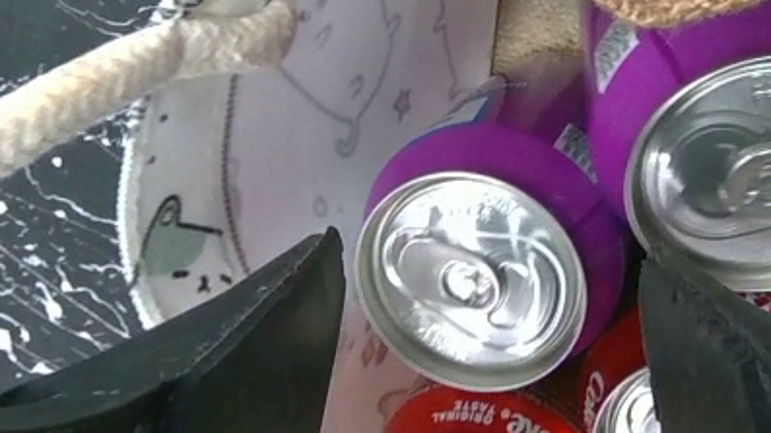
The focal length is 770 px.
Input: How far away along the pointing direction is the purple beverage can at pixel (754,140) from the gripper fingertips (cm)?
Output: 1.1
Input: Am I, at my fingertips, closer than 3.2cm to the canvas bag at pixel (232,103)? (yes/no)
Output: No
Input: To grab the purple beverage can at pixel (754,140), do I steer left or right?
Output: right
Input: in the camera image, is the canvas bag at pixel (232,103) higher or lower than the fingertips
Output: Higher
